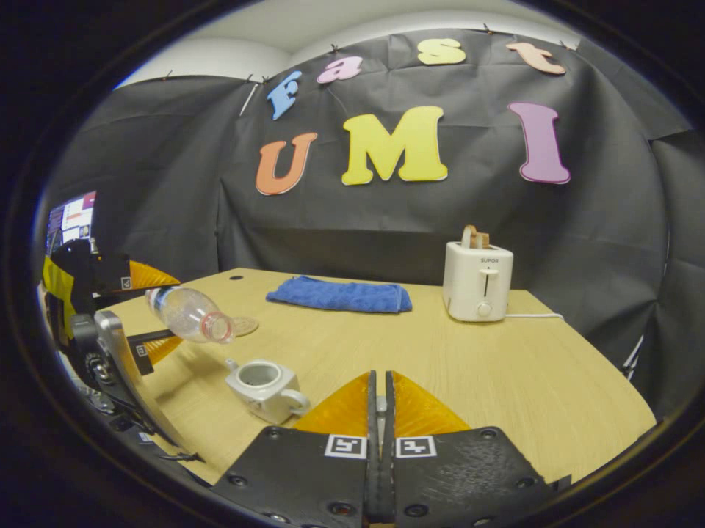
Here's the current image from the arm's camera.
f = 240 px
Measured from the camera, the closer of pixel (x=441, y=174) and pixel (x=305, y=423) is pixel (x=305, y=423).
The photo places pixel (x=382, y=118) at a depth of 64 centimeters.
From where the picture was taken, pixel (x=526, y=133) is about 40 centimeters away.
